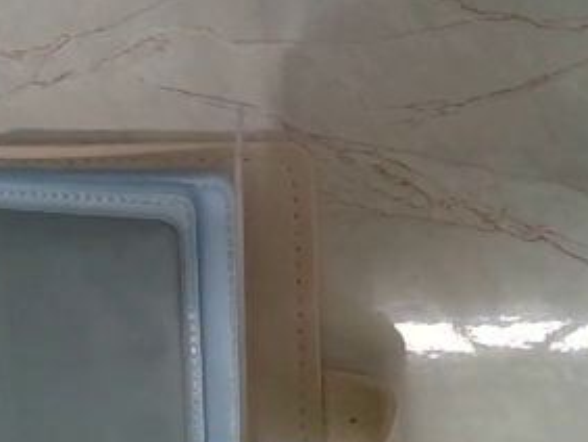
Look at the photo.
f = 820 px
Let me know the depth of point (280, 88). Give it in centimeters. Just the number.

13.6

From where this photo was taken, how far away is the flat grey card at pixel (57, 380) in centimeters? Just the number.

15.1

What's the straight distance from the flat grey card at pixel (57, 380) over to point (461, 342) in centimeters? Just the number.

7.4

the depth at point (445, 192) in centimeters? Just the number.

13.6

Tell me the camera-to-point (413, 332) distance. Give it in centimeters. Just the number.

14.4

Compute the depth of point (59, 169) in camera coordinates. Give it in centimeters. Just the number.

14.4

